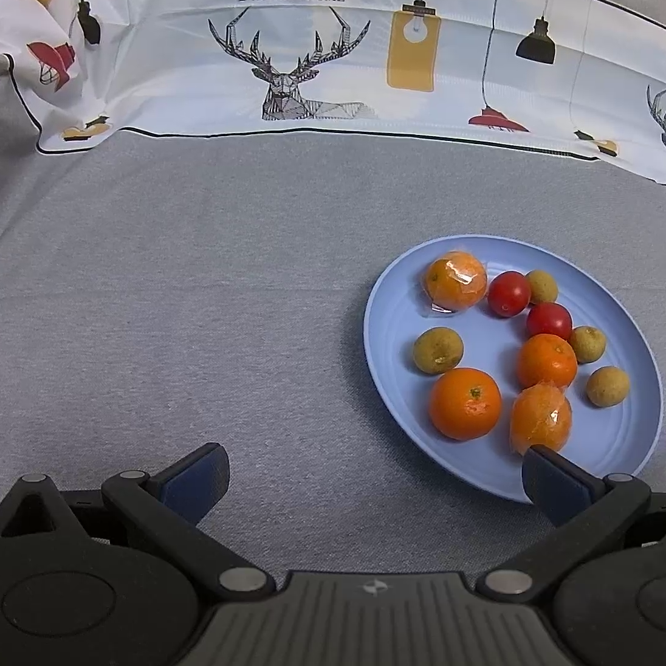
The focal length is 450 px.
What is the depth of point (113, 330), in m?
0.245
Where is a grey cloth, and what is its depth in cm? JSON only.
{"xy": [146, 298], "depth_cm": 26.5}
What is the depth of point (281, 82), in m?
0.466
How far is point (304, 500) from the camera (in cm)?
20.9
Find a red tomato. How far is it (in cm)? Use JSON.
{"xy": [510, 293], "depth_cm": 29.1}
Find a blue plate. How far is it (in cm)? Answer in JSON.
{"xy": [615, 438], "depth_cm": 25.3}
